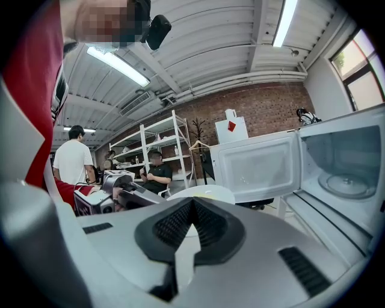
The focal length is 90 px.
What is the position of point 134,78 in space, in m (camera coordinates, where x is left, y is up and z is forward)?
(0.987, 1.237, 1.119)

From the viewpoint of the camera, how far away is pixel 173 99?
2.104m

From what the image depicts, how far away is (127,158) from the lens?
113.43 inches

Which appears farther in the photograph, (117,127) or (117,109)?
(117,127)

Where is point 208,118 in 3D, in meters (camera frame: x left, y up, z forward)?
(-0.382, 0.820, 2.077)

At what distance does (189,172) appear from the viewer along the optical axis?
207.5 centimetres

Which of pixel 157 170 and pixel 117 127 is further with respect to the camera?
pixel 117 127

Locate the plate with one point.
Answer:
(205, 193)

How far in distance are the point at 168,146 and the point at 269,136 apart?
2292 mm

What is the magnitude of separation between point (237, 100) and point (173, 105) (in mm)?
1637

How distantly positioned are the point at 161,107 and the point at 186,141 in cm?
127.3

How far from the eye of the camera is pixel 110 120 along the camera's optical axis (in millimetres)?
2481

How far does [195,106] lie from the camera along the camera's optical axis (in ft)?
7.103

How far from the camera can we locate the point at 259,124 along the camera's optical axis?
1.725m

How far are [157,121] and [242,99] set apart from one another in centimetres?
235.4

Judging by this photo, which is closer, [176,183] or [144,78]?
[144,78]

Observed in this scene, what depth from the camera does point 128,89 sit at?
1561 millimetres

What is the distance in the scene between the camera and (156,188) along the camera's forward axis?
1.439 meters
